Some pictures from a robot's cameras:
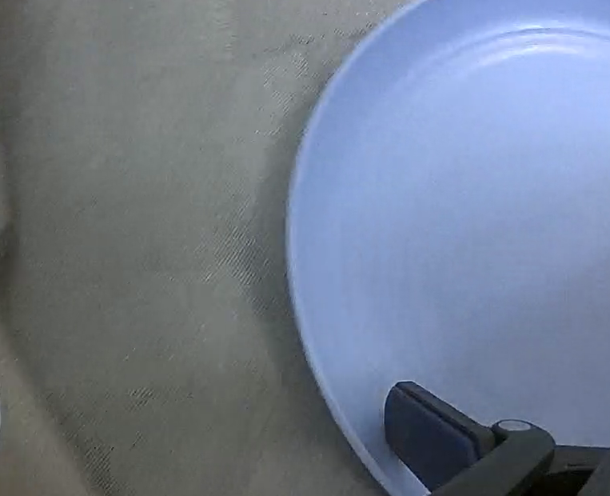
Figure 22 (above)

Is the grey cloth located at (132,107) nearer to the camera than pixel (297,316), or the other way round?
pixel (297,316)

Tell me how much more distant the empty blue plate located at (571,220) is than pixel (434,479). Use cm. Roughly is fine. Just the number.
7

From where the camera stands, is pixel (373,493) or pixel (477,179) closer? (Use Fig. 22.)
pixel (373,493)

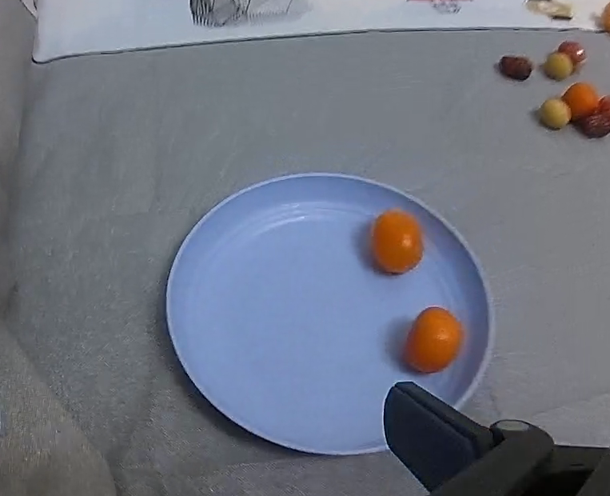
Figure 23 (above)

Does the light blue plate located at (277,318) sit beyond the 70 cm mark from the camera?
No.

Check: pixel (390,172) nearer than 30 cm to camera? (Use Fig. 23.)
No.

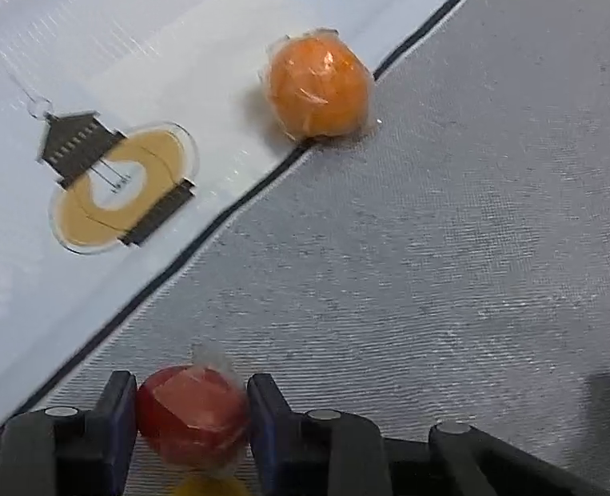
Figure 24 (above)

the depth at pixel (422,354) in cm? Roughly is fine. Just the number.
19

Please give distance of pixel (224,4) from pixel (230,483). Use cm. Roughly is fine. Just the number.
21

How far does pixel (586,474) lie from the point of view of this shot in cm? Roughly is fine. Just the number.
16

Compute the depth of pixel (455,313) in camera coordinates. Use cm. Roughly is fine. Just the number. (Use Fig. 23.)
37

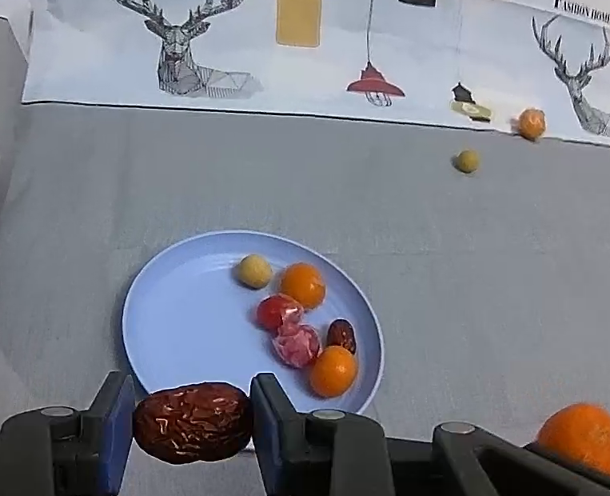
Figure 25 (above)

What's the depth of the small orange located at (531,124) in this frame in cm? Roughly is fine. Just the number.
74

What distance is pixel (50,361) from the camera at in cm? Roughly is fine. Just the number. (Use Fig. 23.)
34

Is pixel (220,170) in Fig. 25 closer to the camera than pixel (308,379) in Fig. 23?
No.

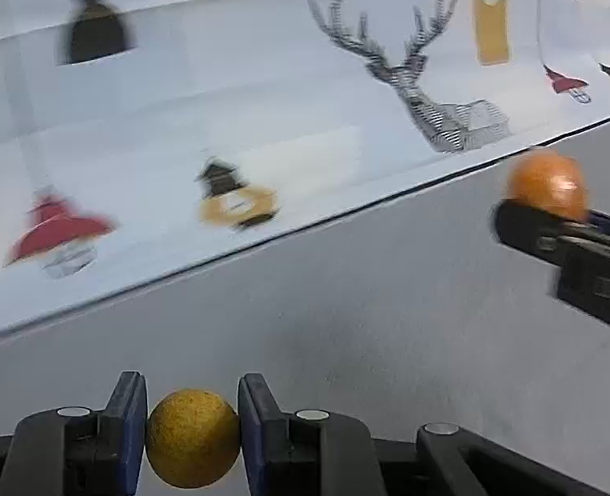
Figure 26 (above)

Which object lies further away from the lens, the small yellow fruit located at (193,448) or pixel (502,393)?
pixel (502,393)

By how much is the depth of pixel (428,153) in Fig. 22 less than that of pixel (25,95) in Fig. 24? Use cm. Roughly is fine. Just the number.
4

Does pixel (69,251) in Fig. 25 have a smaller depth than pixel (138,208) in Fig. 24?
No.

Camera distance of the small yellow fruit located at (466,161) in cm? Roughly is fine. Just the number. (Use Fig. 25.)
67

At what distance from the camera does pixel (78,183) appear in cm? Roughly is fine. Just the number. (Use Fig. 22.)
22

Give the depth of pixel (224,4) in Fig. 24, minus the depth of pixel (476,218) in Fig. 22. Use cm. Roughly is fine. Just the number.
8

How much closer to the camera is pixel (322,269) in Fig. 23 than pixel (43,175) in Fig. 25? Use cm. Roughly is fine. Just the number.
13

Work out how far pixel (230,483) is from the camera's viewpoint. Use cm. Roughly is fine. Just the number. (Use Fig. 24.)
16

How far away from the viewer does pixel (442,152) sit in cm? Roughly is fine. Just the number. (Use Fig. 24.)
22

